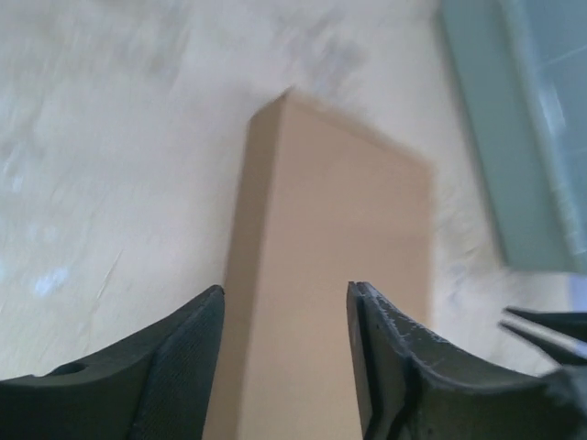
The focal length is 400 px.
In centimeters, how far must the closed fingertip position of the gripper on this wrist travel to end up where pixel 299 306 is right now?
13.1

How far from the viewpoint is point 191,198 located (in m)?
0.308

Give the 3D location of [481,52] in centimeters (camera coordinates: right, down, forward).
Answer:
(24.8, -22.0, 50.5)

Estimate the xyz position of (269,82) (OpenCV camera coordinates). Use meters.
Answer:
(-0.022, -0.129, 0.370)

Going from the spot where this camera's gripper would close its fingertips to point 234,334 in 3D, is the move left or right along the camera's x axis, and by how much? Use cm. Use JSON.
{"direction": "left", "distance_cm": 3.9}

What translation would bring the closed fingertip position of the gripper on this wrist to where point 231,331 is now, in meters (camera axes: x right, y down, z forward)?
(-0.041, 0.050, 0.120)

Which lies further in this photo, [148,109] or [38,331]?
[148,109]

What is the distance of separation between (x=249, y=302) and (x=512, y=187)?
16.66 inches

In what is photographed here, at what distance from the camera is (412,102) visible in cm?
49.6

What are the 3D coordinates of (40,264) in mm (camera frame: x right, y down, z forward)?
(-155, 27, 247)

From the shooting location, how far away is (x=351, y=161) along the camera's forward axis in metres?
0.326

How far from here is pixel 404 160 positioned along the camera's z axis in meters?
0.366

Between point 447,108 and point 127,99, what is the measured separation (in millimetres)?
420

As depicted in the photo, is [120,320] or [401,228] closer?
[120,320]

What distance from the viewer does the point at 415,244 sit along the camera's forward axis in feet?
1.168

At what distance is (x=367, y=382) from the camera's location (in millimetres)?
125

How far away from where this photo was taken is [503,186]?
52.4 cm

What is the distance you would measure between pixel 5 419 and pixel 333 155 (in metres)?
0.285

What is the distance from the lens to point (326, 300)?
0.289 metres

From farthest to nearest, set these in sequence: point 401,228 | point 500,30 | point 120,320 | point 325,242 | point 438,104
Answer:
point 438,104 > point 500,30 > point 401,228 > point 325,242 > point 120,320

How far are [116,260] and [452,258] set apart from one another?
1.277ft

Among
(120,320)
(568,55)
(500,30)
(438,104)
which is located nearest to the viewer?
(120,320)

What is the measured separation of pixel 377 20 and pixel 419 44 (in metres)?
0.082

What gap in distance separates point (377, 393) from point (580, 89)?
482 mm

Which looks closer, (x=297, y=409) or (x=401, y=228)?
(x=297, y=409)

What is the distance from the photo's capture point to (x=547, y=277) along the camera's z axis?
635 mm

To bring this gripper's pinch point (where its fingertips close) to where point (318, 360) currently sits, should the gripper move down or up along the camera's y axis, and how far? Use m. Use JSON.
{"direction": "down", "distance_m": 0.074}
